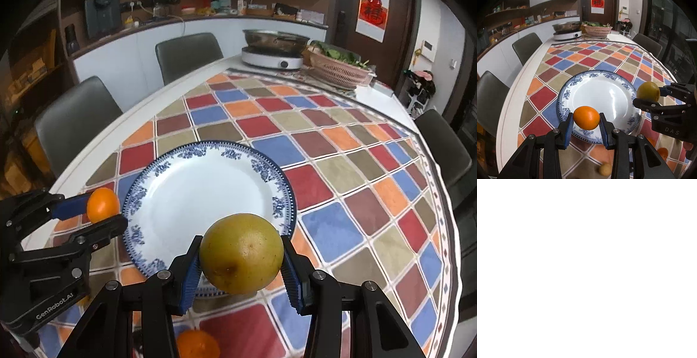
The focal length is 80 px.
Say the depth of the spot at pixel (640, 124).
6.6 in
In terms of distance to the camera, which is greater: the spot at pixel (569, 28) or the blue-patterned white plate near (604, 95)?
the spot at pixel (569, 28)
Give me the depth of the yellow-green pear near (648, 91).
4.4 in
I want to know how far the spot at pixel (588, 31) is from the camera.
21.3 in
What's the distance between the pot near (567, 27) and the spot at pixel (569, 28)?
0.8 in
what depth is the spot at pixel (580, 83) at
9.6 in
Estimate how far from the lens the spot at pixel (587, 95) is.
8.6 in
